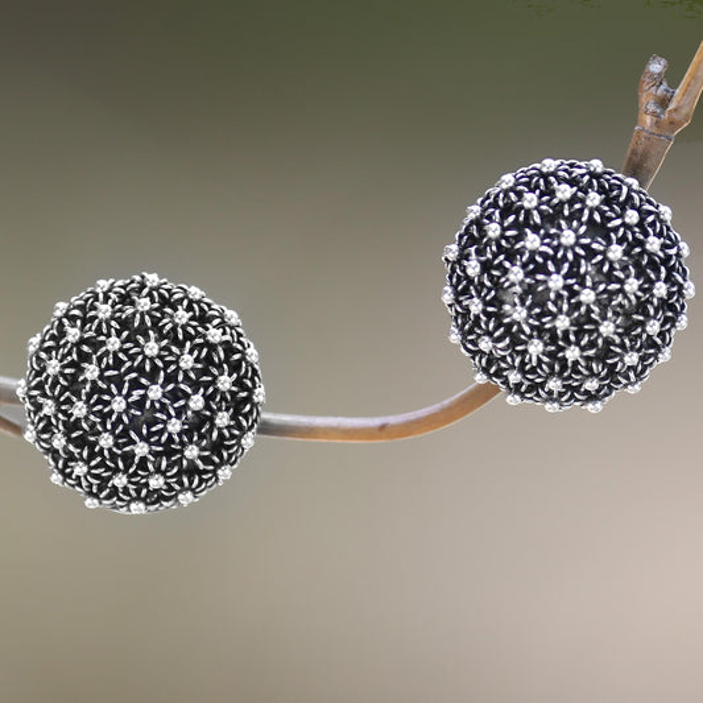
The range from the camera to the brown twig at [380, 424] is 9.1 centimetres.
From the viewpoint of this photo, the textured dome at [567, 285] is 8.0 centimetres away.
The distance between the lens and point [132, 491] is 8.6 centimetres.
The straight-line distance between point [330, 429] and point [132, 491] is 1.4 centimetres.
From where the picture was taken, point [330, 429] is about 9.1 centimetres away.
